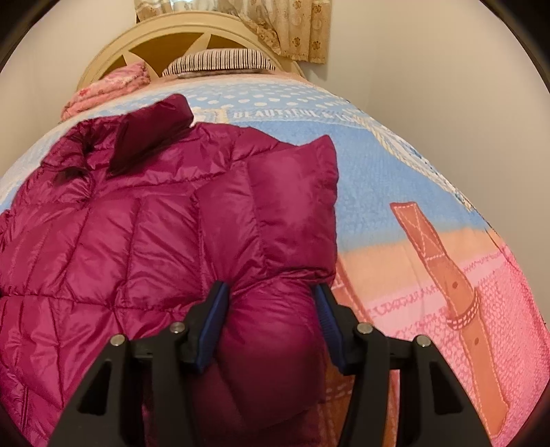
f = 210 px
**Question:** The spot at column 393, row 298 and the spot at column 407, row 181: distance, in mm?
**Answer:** About 182mm.

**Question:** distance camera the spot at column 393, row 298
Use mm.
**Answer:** About 114mm.

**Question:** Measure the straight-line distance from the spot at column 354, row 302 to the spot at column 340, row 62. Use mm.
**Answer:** About 1722mm.

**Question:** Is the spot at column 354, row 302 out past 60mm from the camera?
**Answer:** Yep.

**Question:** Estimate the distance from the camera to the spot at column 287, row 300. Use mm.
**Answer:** About 89mm.

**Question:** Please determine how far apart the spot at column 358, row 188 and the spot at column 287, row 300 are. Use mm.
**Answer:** About 153mm.

